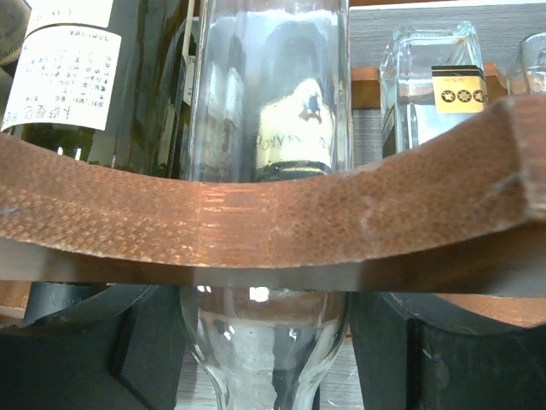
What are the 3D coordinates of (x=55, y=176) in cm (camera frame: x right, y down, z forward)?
(-3.7, -0.5, 6.3)

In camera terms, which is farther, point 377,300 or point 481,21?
point 481,21

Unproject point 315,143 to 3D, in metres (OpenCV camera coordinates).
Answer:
(0.013, -0.018, 0.110)

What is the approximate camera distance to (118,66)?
0.519 ft

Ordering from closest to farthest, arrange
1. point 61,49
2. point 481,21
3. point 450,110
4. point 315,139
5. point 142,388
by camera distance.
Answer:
point 142,388
point 315,139
point 61,49
point 450,110
point 481,21

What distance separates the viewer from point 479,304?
0.153 m

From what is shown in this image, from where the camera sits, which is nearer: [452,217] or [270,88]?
[452,217]

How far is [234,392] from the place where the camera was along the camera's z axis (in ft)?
0.370

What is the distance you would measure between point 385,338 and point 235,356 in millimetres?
44

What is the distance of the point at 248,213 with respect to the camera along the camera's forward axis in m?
0.066

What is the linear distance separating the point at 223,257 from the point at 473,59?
11.14 inches

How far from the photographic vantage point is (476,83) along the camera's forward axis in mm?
255

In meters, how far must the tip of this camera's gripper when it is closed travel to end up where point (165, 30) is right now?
0.119

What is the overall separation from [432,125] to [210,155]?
0.189 m

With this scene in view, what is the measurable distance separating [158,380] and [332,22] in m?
0.124

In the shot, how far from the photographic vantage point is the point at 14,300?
16.6 cm

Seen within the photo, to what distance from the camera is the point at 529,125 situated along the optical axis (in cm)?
4.5

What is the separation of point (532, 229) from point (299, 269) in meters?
0.033

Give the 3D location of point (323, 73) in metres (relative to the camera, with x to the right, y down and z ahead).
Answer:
(0.016, -0.042, 0.118)

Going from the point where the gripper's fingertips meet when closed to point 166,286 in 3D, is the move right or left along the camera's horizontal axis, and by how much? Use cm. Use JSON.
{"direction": "left", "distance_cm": 3.0}

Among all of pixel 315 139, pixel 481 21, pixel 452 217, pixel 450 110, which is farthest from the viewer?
pixel 481 21

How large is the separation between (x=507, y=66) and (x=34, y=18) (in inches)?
14.79

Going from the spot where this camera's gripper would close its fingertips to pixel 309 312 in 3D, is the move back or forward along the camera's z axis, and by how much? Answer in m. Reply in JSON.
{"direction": "back", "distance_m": 0.043}

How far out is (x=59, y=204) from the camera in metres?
0.061

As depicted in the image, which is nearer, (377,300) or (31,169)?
(31,169)

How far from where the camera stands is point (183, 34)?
0.639 feet

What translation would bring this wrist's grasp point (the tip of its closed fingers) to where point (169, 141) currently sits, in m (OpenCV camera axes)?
(-0.049, -0.051, 0.032)
